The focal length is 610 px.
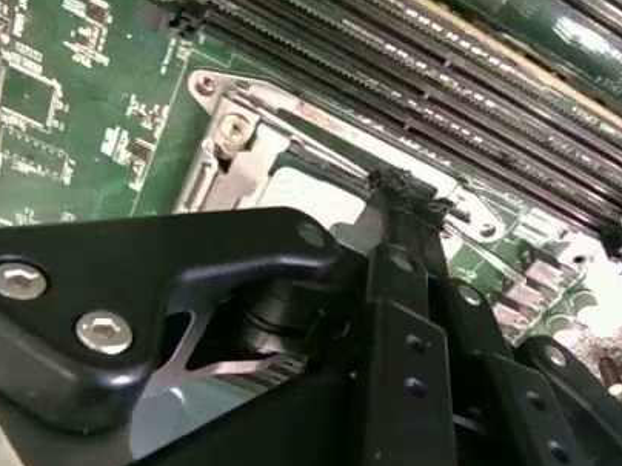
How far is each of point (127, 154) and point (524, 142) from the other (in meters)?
0.117

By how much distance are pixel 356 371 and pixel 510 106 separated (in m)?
0.103

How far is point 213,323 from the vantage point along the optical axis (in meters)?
0.109

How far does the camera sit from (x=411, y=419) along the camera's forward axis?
0.244ft

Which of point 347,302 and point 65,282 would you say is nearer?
point 65,282

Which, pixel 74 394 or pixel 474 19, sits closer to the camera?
pixel 74 394

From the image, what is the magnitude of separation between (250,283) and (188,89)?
0.089 meters

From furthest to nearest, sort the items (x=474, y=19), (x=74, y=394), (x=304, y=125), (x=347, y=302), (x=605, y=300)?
(x=605, y=300) → (x=304, y=125) → (x=474, y=19) → (x=347, y=302) → (x=74, y=394)

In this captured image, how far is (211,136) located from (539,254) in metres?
0.106

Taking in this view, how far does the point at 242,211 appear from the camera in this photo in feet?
0.367

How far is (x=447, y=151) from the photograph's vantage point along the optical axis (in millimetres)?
170

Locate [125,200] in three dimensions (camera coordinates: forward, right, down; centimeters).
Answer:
(20.0, -5.9, -1.0)

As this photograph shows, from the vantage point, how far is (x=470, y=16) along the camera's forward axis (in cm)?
15.2

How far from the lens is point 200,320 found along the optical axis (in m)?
0.097

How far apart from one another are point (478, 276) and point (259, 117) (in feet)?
0.285

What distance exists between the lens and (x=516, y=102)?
0.527 ft

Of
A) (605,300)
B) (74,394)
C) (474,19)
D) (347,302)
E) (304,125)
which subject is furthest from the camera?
(605,300)

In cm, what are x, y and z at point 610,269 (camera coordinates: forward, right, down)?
(19.0, 9.6, 1.2)

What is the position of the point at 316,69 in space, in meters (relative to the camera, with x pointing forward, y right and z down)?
(0.162, 0.002, -0.042)

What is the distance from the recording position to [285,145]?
172 millimetres

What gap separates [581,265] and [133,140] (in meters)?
0.144

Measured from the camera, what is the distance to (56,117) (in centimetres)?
18.6

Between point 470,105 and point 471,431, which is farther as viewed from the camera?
point 470,105
